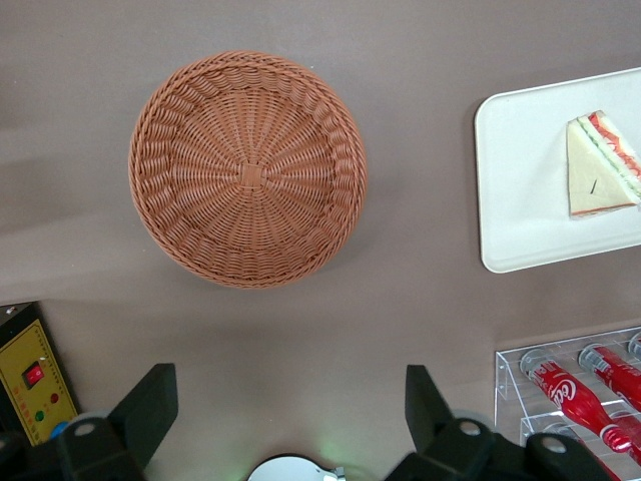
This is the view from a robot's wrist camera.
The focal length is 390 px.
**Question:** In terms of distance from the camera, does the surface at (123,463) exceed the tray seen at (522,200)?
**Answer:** No.

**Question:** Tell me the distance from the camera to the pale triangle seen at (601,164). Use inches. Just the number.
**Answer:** 20.1

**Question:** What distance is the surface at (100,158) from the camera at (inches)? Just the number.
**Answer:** 20.1

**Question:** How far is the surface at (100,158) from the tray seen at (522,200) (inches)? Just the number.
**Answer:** 23.5

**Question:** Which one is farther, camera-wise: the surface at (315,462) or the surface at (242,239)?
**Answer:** surface at (315,462)

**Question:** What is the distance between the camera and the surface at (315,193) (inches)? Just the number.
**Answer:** 21.1

